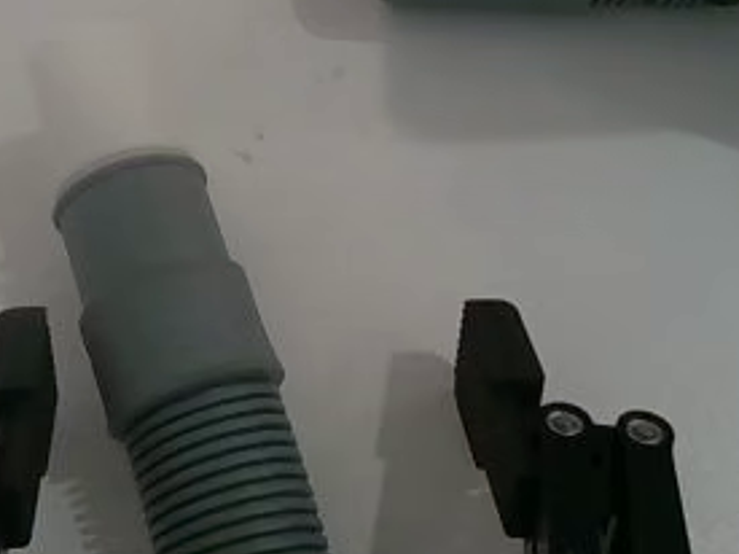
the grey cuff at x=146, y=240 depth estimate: 12.6 centimetres
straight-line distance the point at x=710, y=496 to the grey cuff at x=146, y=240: 7.8 centimetres
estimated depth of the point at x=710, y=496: 14.1 centimetres
